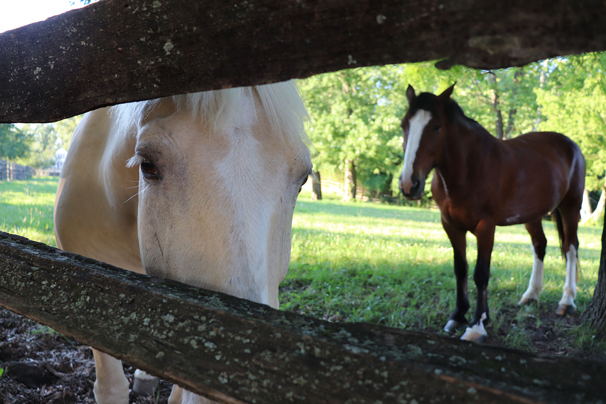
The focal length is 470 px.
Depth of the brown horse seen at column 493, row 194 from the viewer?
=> 356.5 centimetres
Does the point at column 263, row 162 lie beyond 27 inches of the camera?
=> yes
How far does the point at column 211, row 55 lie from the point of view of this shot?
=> 125.5 centimetres
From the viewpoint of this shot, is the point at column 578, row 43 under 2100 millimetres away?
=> yes
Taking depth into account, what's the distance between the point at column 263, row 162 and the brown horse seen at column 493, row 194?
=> 251.3 centimetres
